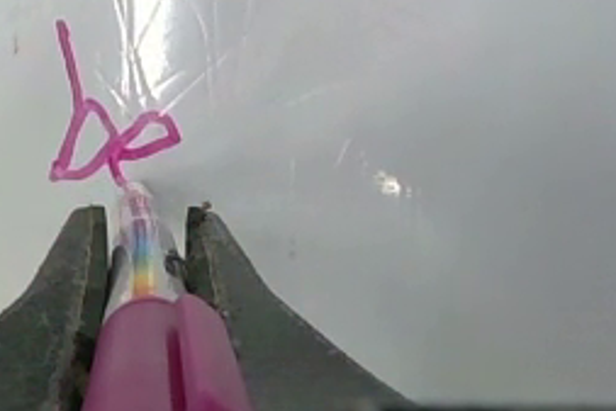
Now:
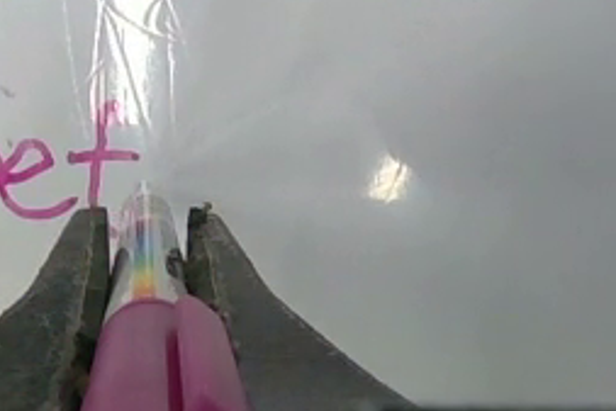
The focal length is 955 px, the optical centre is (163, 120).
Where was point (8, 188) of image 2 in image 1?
[121, 165]
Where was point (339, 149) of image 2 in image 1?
[538, 146]
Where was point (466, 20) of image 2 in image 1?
out of view
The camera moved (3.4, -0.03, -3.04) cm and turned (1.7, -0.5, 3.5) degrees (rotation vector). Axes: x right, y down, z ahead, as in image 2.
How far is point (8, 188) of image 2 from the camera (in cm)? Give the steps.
In image 1: (121, 165)
Lens distortion: small
With the camera's turn undone = (121, 165) rotated by (-1.7, 0.5, -3.5) degrees = (133, 196)
Parallax in x = 133 − 8 = 125 px
Pixels from centre = 133 − 163 = -30 px
Depth = (focal length × move right − pixels from centre × move ahead) ÷ parallax = (955 × 3.4 − (-30) × (-3.04)) ÷ 125 = (3247 − 91.2) ÷ 125 = 3155.8 ÷ 125 = 25.2 cm
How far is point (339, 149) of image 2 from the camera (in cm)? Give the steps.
In image 1: (538, 146)
Lens distortion: small
With the camera's turn undone = (538, 146) rotated by (-1.7, 0.5, -3.5) degrees = (550, 151)
Parallax in x = 550 − 339 = 211 px
Pixels from centre = 550 − 163 = 387 px
Depth = (focal length × move right − pixels from centre × move ahead) ÷ parallax = (955 × 3.4 − 387 × (-3.04)) ÷ 211 = (3247 − (-1176.48)) ÷ 211 = 4423.48 ÷ 211 = 21.0 cm
